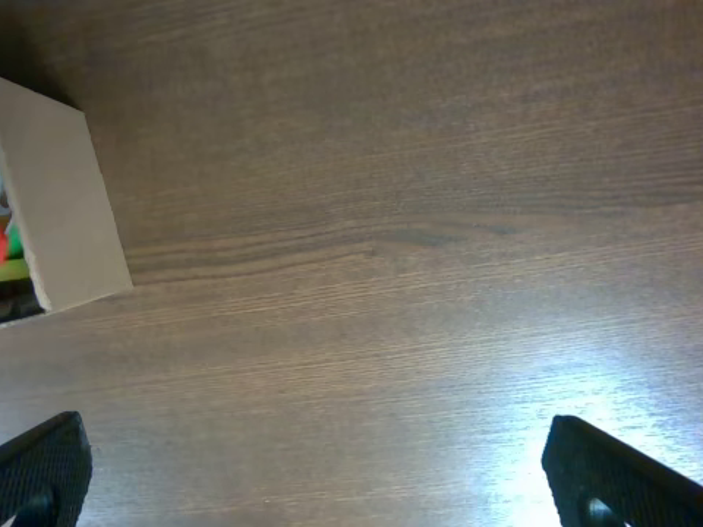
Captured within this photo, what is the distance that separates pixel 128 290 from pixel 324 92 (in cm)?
20.4

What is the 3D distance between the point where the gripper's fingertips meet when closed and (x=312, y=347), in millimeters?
258

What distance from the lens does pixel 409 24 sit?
333 millimetres

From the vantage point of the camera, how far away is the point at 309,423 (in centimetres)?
35.4

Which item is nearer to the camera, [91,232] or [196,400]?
[91,232]

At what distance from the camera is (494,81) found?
33.5cm

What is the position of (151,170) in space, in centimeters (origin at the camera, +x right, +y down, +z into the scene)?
(-14.8, -6.9, 34.1)

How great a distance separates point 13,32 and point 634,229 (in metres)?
0.47

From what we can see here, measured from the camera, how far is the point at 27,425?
0.36 m

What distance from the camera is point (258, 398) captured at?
13.90 inches

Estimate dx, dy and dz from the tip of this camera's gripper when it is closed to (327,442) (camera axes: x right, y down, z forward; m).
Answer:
(-0.012, 0.100, 0.260)

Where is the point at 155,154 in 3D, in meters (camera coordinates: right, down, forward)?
(-0.144, -0.080, 0.340)

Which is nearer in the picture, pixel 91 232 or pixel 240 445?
pixel 91 232

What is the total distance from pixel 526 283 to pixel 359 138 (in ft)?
0.51

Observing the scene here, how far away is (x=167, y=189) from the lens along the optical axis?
1.122 ft

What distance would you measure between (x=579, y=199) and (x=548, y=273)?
2.16 inches

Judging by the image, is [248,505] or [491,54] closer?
[491,54]

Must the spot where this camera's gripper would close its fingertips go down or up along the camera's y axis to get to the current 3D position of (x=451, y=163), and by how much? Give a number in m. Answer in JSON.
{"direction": "up", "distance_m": 0.105}

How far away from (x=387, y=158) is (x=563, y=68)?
0.13 metres

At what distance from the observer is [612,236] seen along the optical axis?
0.34 metres

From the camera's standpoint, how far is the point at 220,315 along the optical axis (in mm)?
349

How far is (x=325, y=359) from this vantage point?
350 mm

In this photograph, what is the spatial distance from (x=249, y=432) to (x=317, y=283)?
125mm

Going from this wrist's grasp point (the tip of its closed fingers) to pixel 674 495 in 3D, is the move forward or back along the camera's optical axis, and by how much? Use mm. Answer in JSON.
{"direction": "back", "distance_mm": 28}

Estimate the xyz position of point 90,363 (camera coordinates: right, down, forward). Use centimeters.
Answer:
(-20.1, 7.7, 35.2)
